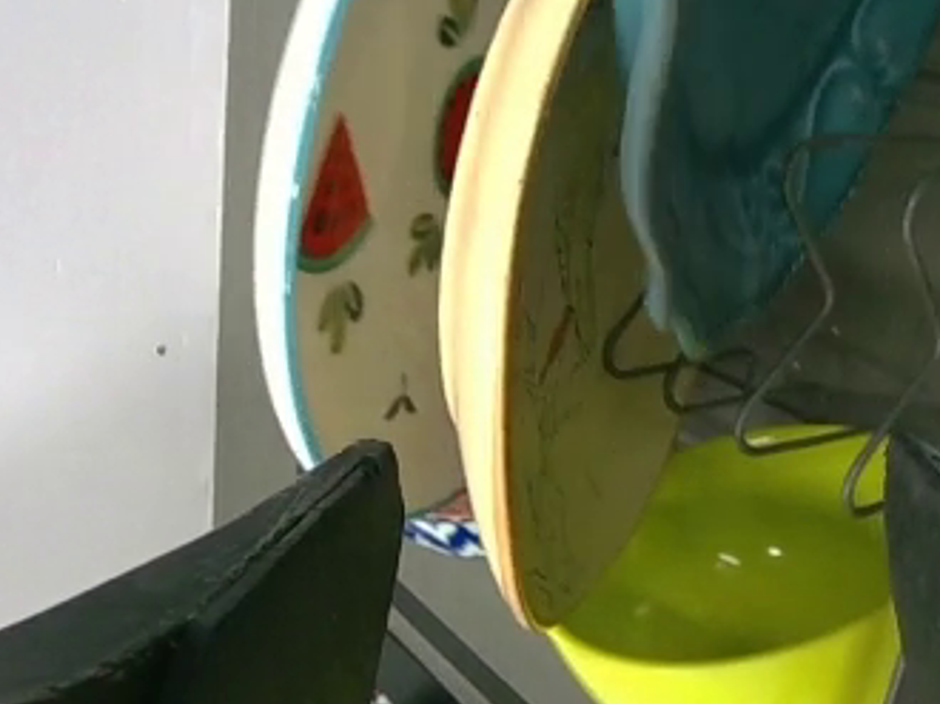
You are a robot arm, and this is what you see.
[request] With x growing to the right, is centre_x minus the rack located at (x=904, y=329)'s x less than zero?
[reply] yes
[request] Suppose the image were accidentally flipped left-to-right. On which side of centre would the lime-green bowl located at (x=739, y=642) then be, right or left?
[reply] left
